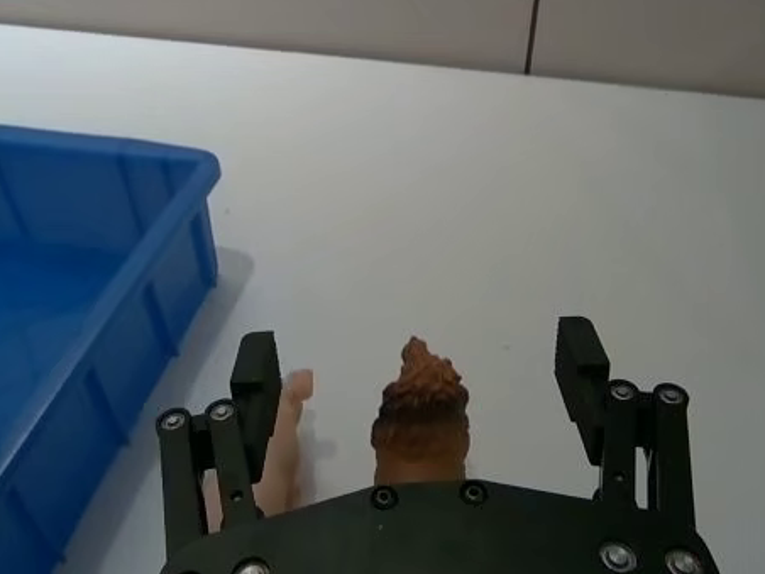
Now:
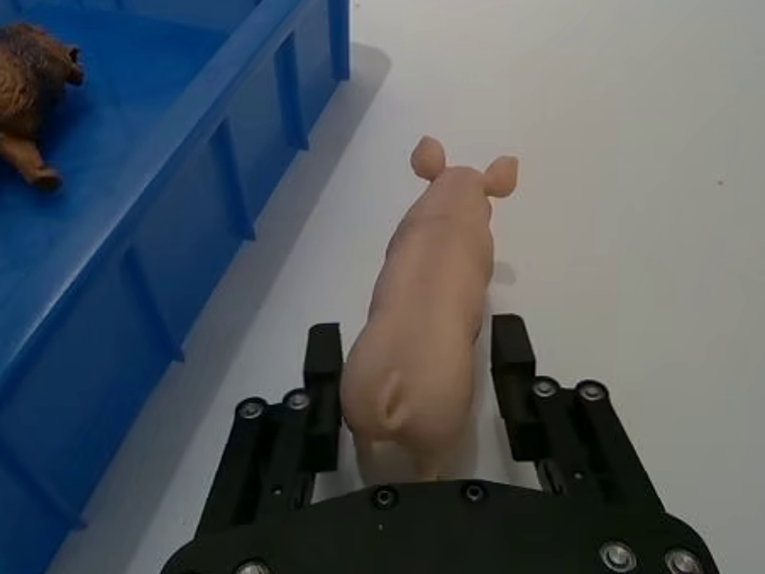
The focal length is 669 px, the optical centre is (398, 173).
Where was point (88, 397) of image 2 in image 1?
out of view
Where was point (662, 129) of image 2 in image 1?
[468, 300]
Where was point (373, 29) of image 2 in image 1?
[241, 228]
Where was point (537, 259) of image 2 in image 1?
[359, 429]
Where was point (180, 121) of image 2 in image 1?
[57, 381]
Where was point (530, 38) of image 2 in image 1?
[369, 226]
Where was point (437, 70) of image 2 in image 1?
[291, 265]
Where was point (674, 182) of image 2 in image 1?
[473, 347]
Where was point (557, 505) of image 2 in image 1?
on the gripper
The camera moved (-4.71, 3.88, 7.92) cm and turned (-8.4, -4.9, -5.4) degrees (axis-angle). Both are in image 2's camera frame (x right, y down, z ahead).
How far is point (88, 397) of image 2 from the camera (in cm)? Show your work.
Same point in image 1: out of view, so can't triangulate
Estimated depth ~ 15.0 cm
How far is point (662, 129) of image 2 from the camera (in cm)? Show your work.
Same point in image 1: (468, 300)
Lens distortion: small
Without the rotation = (468, 300) rotated by (8.4, 4.9, 5.4) degrees = (517, 210)
Shift in x = 517 - 662 = -145 px
Pixels from centre = 517 - 398 = 119 px
Depth = (focal length * move right - pixels from centre * move ahead) / shift = (669 * (-4.71) - 119 * 7.92) / (-145) = (-3150.99 - 942.48) / (-145) = -4093.47 / (-145) = 28.2 cm
